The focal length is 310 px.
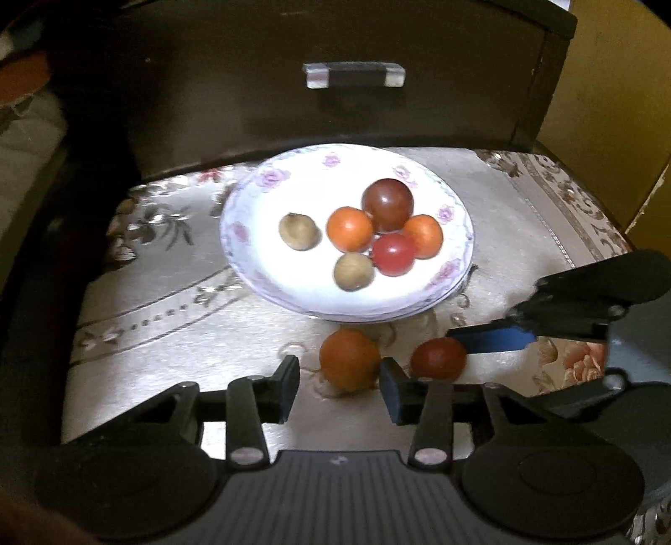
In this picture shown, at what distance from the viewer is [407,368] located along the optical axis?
188mm

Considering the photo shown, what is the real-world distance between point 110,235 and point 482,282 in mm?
336

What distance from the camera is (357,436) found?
0.162m

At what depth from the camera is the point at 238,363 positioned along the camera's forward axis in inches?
7.22

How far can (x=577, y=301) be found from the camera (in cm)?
11.6

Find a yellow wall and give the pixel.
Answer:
[612, 105]

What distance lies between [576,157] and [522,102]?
0.581 meters

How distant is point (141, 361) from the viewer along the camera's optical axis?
0.579 ft

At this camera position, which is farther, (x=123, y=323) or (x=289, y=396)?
(x=123, y=323)

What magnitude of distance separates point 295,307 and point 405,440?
0.323 feet

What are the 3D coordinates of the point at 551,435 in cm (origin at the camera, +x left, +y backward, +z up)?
(-5.2, -5.7, -3.5)

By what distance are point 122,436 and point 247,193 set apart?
20.8cm

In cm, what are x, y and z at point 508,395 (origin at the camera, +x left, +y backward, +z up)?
(-5.4, -8.4, -3.3)

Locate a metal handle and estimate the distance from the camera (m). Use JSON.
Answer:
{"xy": [354, 75], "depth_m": 0.227}

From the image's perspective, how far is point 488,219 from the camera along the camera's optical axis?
10.48 inches

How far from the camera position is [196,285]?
8.45 inches

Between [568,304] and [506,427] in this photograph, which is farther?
[568,304]

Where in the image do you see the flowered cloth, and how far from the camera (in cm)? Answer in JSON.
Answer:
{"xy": [168, 318], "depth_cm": 19.7}

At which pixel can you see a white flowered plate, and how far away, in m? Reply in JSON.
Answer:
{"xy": [293, 286], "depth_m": 0.204}

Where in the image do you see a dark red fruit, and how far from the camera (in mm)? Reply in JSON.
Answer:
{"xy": [438, 358], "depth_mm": 156}

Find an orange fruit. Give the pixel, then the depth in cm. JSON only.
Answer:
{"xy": [349, 363], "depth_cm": 14.5}

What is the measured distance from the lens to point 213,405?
0.298 feet
